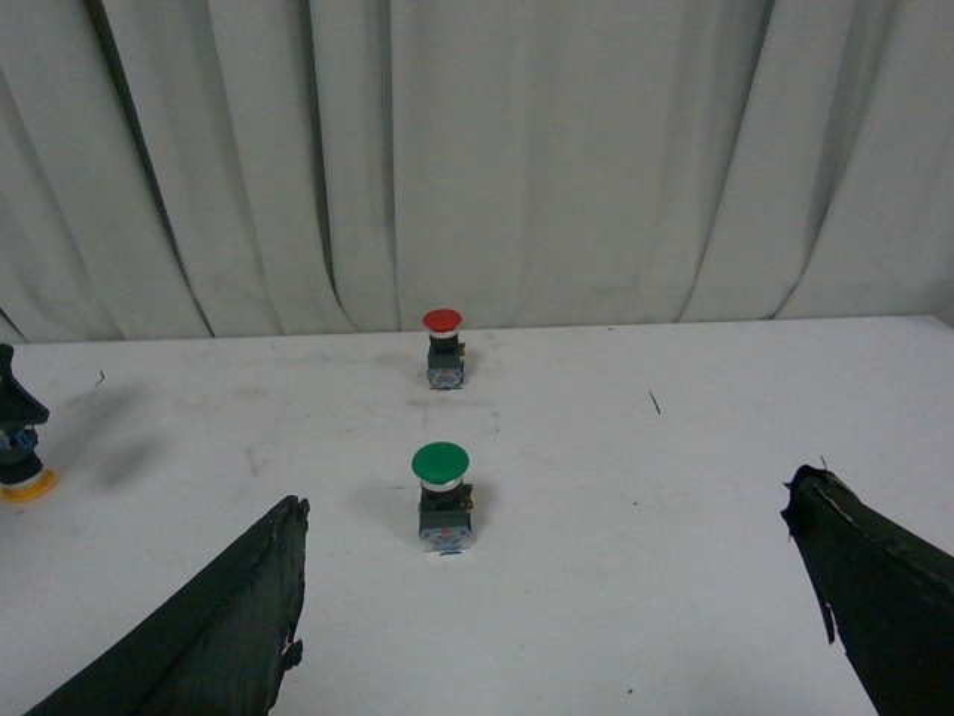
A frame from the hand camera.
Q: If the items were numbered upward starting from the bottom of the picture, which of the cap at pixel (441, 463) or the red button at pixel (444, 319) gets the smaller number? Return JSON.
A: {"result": "the cap"}
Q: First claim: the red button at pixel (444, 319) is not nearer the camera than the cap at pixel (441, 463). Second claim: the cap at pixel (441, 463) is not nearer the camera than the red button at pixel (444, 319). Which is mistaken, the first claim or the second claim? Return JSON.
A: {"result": "the second claim"}
